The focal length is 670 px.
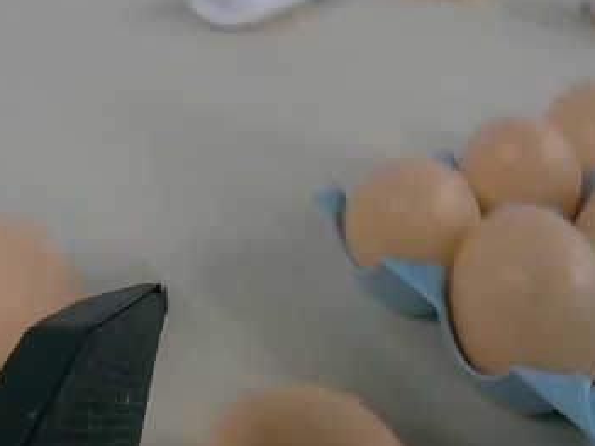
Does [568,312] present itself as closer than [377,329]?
Yes

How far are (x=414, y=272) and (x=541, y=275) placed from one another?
0.033 meters

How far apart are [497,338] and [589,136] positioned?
114 millimetres

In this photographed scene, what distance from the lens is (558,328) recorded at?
150 millimetres

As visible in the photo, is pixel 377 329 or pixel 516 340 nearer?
pixel 516 340

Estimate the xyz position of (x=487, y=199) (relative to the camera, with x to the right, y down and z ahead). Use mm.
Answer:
(59, -7, 206)

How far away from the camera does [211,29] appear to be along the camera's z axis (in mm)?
402

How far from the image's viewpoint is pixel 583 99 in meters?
0.245

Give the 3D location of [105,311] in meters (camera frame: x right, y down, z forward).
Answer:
(-0.024, 0.011, 0.085)

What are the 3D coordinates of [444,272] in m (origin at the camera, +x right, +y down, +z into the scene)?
(0.039, 0.013, 0.174)

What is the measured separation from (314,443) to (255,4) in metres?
0.333

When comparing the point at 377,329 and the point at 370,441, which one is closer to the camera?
the point at 370,441

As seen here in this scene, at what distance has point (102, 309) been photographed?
8.7 centimetres

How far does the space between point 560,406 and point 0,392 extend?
0.372ft

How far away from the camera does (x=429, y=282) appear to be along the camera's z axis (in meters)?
0.170

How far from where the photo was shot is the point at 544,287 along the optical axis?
15.1cm

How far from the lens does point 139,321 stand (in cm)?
9.5

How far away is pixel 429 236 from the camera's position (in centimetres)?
17.5

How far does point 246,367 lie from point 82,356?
0.108m

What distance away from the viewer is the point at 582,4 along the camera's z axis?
527mm
